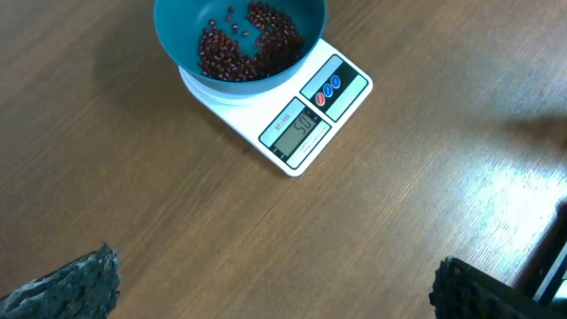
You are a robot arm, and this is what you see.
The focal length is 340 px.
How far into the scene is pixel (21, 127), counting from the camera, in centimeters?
40.6
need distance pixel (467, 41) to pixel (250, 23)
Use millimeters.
282
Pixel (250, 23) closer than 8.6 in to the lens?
Nope.
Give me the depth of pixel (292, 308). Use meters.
0.360
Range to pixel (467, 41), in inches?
17.4
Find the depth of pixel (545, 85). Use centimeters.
42.8
